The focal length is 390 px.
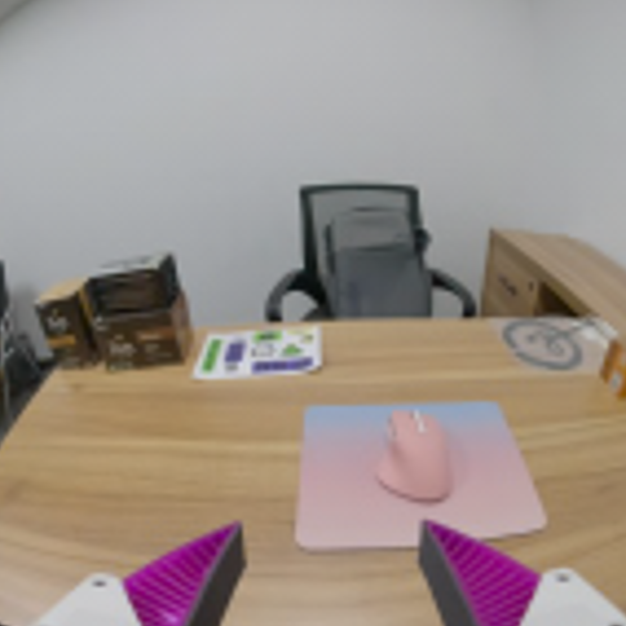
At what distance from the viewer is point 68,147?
153.6 centimetres

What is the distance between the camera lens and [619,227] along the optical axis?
1.11 m

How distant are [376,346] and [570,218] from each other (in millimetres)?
1644

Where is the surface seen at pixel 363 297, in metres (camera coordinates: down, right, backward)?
(-0.051, 0.156, -1.193)

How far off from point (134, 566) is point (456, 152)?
1.82 m

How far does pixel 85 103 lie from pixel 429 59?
1.62 m

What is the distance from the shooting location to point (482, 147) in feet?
5.08

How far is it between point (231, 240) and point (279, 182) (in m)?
0.35

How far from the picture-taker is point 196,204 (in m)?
1.71

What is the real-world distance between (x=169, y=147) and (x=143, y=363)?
1373 millimetres

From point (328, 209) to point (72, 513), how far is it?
1.21 m

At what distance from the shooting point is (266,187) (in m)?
1.69

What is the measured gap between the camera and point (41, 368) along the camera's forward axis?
203.4 cm

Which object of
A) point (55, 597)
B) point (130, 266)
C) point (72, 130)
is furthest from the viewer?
point (72, 130)

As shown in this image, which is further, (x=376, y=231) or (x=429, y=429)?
(x=376, y=231)

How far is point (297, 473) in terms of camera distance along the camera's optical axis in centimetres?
39.3

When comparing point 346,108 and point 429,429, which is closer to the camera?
point 429,429

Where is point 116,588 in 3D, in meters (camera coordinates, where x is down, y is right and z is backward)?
(0.074, -0.057, -0.076)

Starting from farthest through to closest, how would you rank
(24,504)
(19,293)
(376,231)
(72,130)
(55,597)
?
(19,293), (72,130), (376,231), (24,504), (55,597)

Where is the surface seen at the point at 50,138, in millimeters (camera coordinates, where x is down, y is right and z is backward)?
(-995, -1361, -1497)

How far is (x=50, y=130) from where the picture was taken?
58.03 inches

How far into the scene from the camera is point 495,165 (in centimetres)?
157.7
